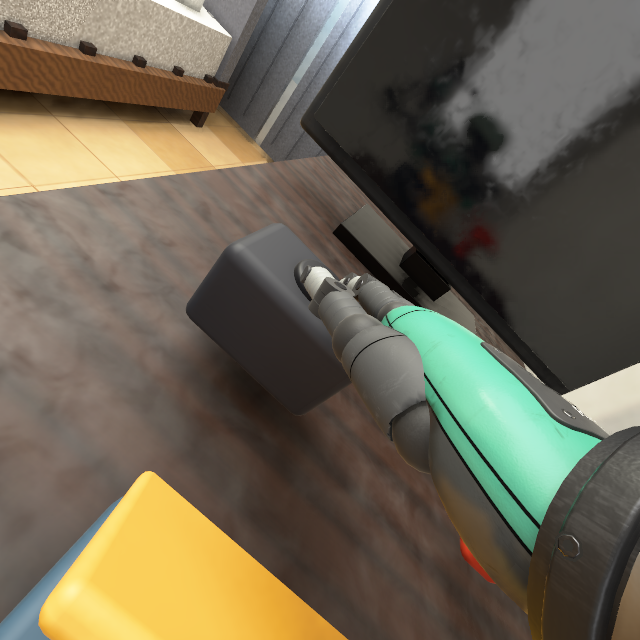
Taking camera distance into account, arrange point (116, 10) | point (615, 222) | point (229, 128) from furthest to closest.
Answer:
1. point (229, 128)
2. point (116, 10)
3. point (615, 222)

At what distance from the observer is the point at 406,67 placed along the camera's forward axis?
585 mm

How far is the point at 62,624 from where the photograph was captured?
0.248 ft

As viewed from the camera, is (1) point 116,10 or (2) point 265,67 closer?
(1) point 116,10

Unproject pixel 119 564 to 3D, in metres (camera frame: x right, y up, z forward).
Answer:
(-0.058, -0.071, 0.096)

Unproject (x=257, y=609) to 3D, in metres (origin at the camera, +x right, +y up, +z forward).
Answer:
(-0.027, -0.125, 0.143)

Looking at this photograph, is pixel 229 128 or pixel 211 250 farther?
pixel 229 128

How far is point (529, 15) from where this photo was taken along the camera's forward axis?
0.507 metres

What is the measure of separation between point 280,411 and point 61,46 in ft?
6.466

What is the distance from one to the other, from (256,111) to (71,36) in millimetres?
1544

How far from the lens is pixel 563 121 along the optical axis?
1.801 feet

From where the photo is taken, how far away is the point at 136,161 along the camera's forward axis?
181.0 cm

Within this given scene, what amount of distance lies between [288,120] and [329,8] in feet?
2.455

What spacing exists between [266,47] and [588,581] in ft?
10.856

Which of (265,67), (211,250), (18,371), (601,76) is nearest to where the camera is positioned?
(18,371)

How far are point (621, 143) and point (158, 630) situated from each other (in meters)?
0.788

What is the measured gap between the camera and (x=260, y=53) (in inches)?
101.31

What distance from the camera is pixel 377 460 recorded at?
397 mm

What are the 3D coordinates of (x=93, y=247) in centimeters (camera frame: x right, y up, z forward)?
(-21.5, 6.9, 31.5)

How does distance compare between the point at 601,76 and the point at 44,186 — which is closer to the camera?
the point at 601,76

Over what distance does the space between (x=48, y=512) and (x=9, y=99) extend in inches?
82.85

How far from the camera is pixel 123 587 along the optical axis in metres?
0.089

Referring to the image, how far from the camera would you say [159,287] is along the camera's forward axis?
337 millimetres
